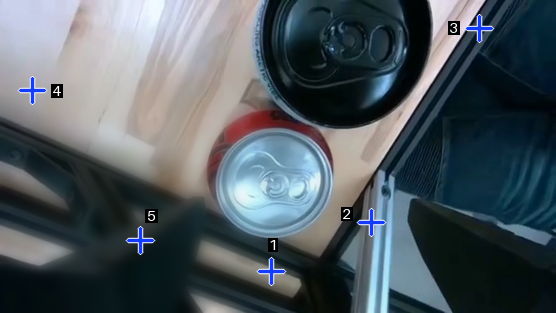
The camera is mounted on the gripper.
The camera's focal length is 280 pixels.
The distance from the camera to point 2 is 24.7 cm.
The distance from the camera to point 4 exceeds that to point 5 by 15.1 cm.
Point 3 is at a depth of 23.8 cm.
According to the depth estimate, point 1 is 29.3 cm from the camera.
